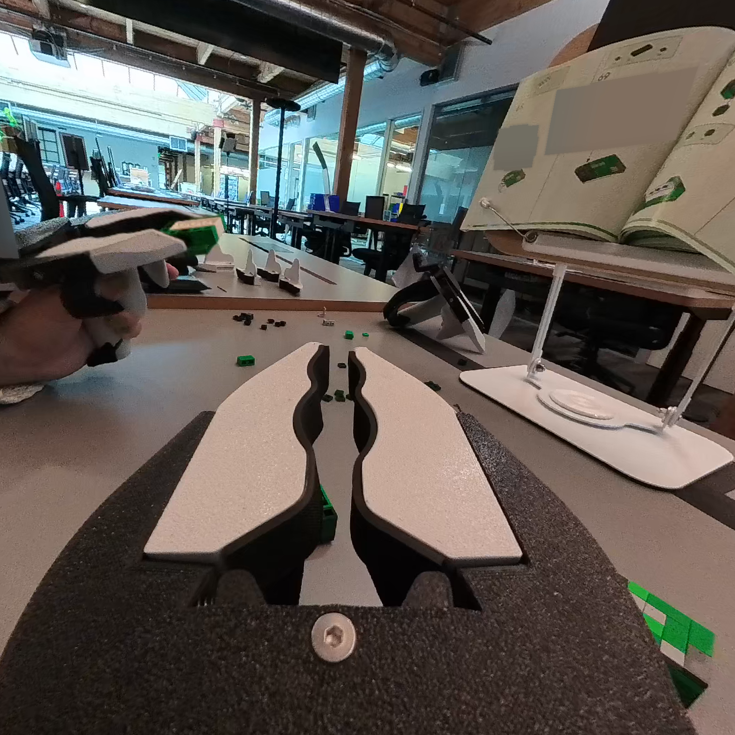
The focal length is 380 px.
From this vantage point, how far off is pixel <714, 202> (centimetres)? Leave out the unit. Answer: 28.8
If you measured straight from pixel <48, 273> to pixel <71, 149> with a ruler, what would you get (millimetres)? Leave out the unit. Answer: 4711
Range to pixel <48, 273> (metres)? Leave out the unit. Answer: 0.219
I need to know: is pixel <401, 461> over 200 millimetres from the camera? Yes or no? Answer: No
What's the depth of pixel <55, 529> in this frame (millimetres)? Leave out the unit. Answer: 172
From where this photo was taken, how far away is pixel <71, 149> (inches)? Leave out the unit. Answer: 137.0
